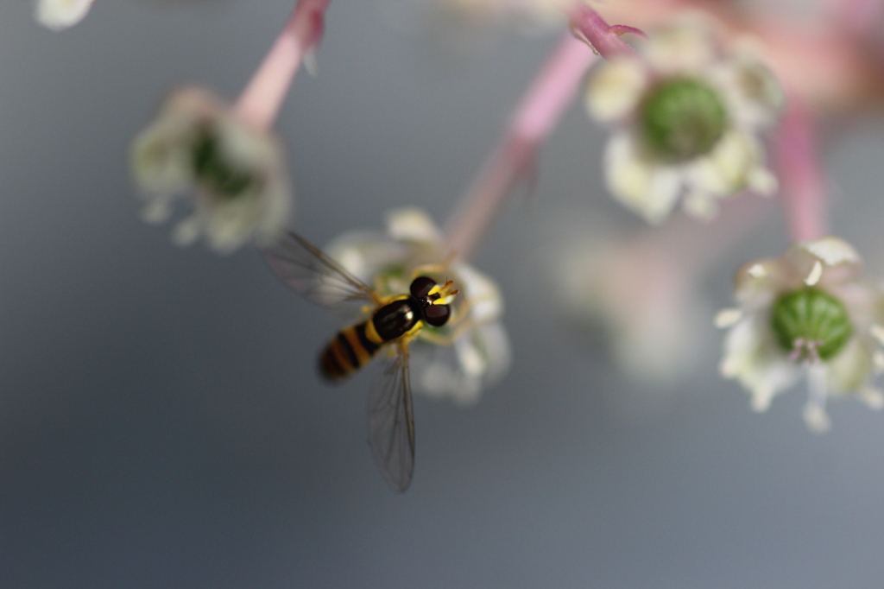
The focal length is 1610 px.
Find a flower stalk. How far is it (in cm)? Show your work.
Pixel: (518, 145)
Edge pixels: (452, 251), (582, 42)
Size in pixels = √((582 − 452)² + (251 − 42)²) = 246 px
Real size ≈ 1.0 cm
Depth = focal length × real size / size in pixels = 1610 × 1.0 / 246 = 6.5 cm
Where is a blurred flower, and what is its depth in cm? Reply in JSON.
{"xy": [685, 122], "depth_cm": 6.4}
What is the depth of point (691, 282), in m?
0.085
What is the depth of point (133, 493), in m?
0.088
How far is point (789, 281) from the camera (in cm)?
6.2
